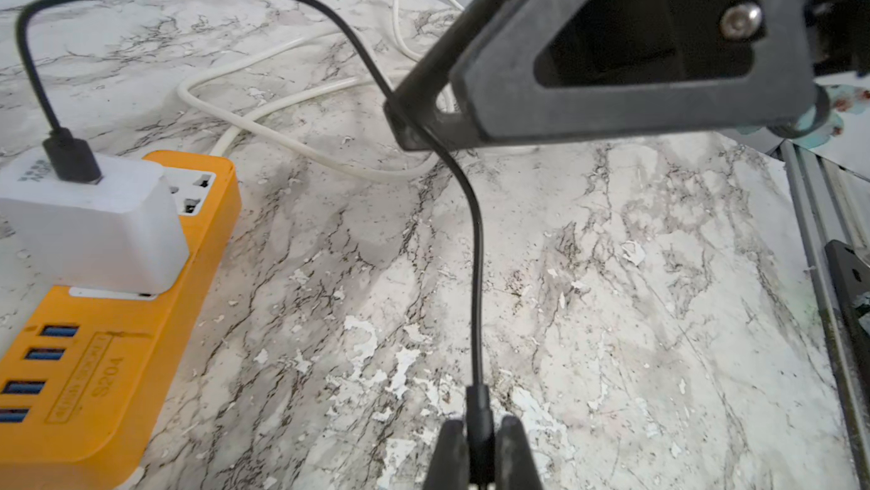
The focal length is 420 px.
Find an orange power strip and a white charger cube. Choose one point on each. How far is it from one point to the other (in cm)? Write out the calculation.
Orange power strip: pixel (90, 387), depth: about 16.1 cm
White charger cube: pixel (90, 222), depth: about 16.0 cm
Offset in the image plane: about 5.9 cm
Depth offset = 16.1 - 16.0 = 0.1 cm
Distance = sqrt(offset in the image plane^2 + depth offset^2) = sqrt(5.9^2 + 0.1^2) = 5.9 cm
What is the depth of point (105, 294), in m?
0.185
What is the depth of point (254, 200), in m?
0.281
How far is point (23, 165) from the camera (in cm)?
16.1
